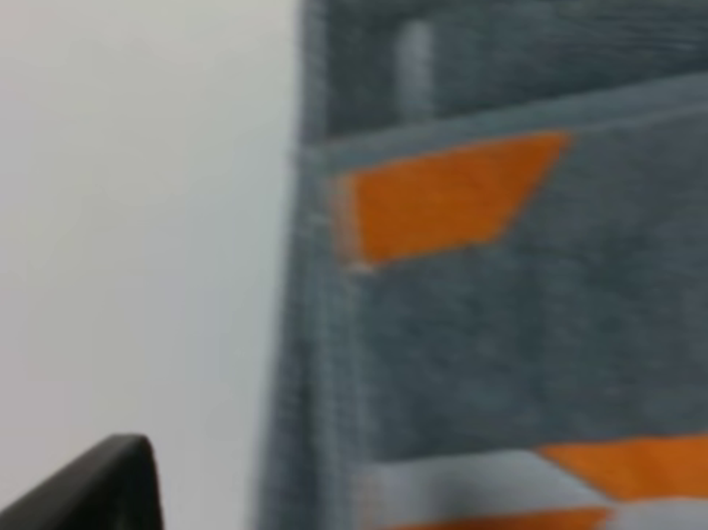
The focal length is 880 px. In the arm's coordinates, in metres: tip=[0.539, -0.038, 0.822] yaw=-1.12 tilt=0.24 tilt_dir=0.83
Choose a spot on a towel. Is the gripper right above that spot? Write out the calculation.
Towel: pixel (613, 281)
Going straight down, the gripper lands at: (516, 337)
Error right in the image: about 0.022 m
Error up in the image: about 0.014 m
Image right, in the arm's axes = (cos(yaw), sin(yaw)) = (cos(-1.12), sin(-1.12)) = (0.436, -0.900)
Image up, in the arm's axes = (-sin(yaw), cos(yaw)) = (0.900, 0.436)
Move = error right * image right + error up * image up = 0.022 * (0.436, -0.900) + 0.014 * (0.900, 0.436) = (0.022, -0.014) m
Target = tip + move = (0.539, -0.038) + (0.022, -0.014) = (0.561, -0.052) m
Distance to move = sqrt(0.022^2 + (-0.014)^2) = 0.026 m
Lined up (within 0.02 m)? 0.026 >= 0.02, so no
